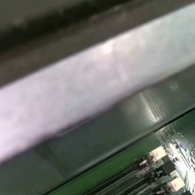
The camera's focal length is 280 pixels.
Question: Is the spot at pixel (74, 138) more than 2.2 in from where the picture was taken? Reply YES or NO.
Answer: YES

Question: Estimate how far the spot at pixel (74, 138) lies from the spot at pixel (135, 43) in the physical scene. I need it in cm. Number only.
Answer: 6.7

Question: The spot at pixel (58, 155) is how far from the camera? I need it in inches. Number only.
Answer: 4.0

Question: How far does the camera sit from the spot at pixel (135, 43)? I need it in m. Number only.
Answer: 0.030

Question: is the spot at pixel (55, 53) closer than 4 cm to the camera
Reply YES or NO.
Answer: YES

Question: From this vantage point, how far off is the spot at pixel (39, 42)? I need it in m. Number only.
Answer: 0.029

